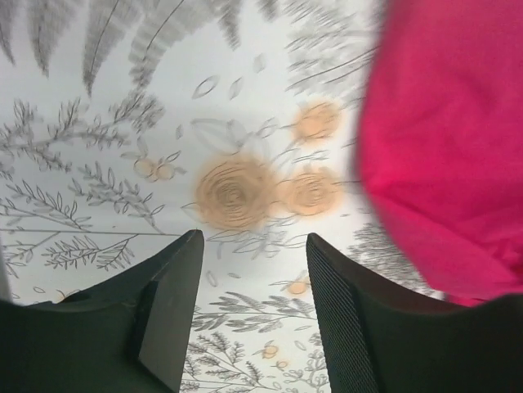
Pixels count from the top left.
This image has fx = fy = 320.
(1) how much to nudge the hand left or right for the floral table cover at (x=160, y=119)
Report lengths in cm.
Solution: Left 4.3 cm.
(2) What left-right shift would put the TCP in line with the pink cloth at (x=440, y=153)? Report lengths in cm.
Solution: Right 9.9 cm.
(3) How far ahead, along the approach direction, is the pink cloth from the gripper fingers? Report lengths in cm.
Solution: 4.5 cm.
(4) Would moving the gripper 9 cm in its pointing direction leave it still before the floral table cover? (Y/N)
Solution: N.
